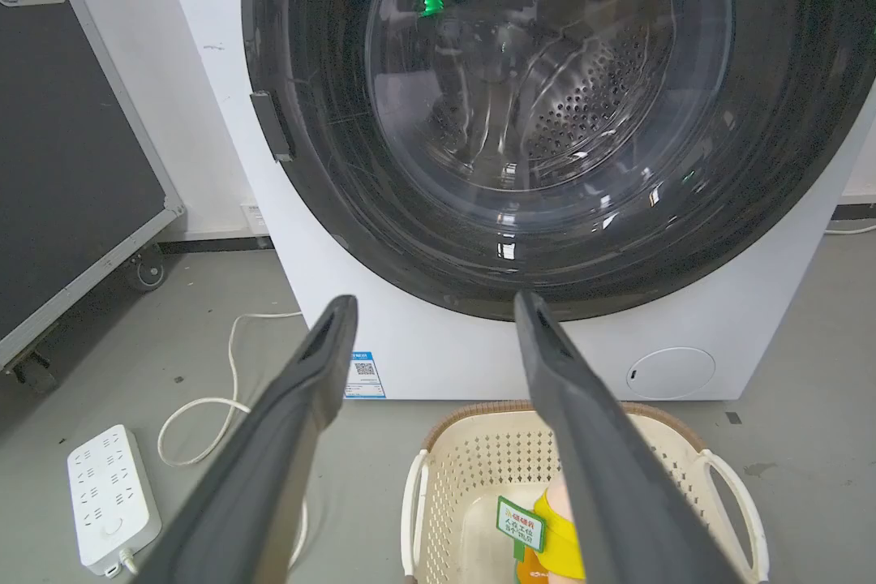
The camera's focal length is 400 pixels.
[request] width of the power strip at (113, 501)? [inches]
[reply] approximately 4.5 in
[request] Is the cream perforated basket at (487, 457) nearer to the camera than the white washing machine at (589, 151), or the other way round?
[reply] the white washing machine
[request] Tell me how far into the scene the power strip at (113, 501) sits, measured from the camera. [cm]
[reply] approximately 55.4 cm
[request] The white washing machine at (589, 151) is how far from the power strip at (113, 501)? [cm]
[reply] approximately 79.2 cm
